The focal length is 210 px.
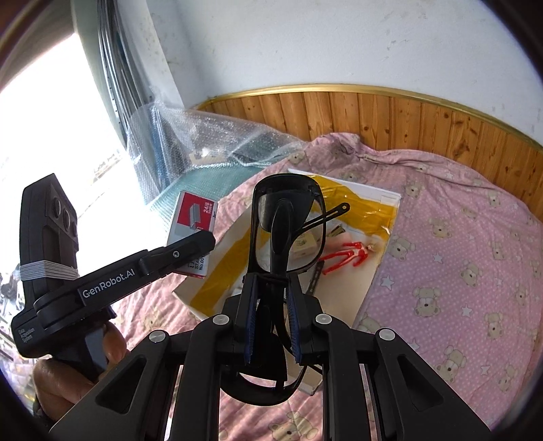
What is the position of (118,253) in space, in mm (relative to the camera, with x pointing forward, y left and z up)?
(581, 520, -99)

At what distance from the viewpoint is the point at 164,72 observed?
0.618 metres

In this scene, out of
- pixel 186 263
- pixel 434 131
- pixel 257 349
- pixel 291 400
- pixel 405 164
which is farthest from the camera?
pixel 405 164

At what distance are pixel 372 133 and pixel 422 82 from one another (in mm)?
234

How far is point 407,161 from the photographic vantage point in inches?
18.94

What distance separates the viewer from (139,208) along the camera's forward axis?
2.431 feet

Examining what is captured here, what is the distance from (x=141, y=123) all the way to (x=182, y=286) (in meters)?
0.830

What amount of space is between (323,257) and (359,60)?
0.518m

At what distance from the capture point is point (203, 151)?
2.538 feet

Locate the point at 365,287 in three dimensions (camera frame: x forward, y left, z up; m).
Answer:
(0.319, -0.164, -0.107)

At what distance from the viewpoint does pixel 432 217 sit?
37.2cm

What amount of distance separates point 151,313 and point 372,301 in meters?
0.439

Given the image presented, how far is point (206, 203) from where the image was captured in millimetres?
189

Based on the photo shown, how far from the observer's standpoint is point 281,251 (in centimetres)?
12.1

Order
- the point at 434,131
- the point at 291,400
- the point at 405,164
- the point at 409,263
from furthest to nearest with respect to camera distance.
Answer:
1. the point at 405,164
2. the point at 434,131
3. the point at 409,263
4. the point at 291,400

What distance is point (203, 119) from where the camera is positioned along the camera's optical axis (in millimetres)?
716

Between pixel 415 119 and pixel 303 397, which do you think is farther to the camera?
pixel 415 119

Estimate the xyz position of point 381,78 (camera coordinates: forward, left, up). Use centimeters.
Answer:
(39.2, -29.8, 38.5)

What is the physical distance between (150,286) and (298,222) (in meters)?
0.455

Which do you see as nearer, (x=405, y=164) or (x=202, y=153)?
(x=405, y=164)

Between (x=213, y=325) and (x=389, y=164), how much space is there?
24.51 inches

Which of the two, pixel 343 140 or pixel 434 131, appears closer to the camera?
pixel 434 131

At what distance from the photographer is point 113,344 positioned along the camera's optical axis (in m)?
0.095
